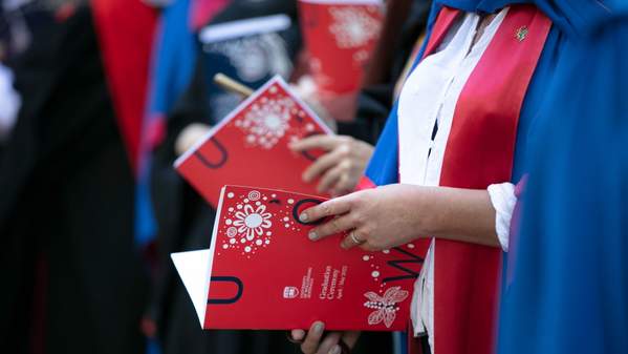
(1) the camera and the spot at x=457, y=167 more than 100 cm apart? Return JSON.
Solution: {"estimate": true}
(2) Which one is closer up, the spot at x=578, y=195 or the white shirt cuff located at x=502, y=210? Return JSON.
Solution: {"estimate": "spot at x=578, y=195"}
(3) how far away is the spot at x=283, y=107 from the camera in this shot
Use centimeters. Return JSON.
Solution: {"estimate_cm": 221.0}
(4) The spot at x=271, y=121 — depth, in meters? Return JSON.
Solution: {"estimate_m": 2.207}
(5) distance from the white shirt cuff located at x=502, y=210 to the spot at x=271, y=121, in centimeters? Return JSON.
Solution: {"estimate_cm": 55.0}
